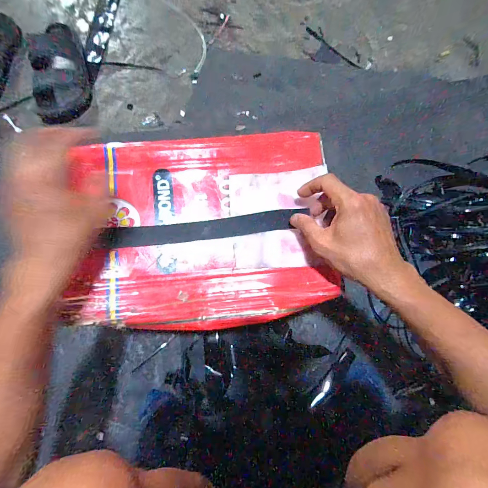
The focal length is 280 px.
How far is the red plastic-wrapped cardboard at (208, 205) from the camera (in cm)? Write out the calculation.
Edges: (67, 288), (342, 288)
True size ≈ 36.3 cm
Size in pixels = 342 − 67 = 275 px
Distance = focal length × true size ÷ size in pixels = 280 × 36.3 ÷ 275 = 37.0 cm
